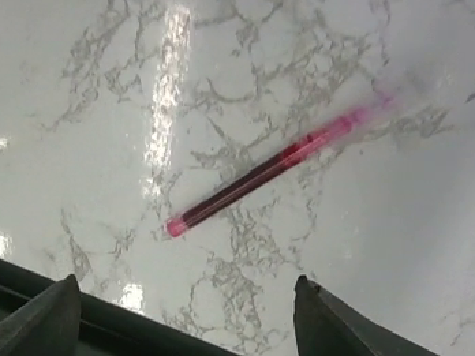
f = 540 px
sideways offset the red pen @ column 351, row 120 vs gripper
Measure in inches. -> right 3.0
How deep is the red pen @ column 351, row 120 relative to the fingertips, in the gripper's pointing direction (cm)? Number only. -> 11.0
